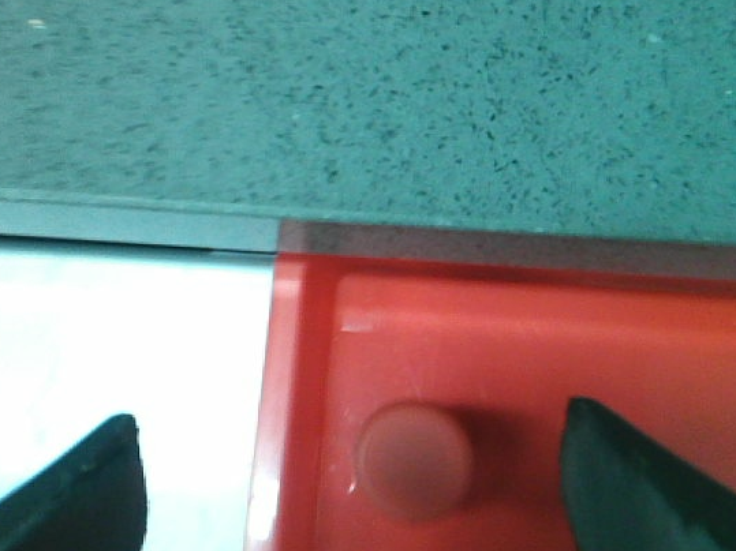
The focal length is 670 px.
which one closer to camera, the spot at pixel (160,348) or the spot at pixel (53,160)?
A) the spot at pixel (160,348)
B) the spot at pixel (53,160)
B)
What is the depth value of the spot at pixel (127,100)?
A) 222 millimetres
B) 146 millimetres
A)
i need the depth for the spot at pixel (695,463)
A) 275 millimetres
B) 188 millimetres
A)
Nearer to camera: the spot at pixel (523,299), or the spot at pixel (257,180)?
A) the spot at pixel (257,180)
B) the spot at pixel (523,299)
A)
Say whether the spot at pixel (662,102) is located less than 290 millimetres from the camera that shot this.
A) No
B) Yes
B)
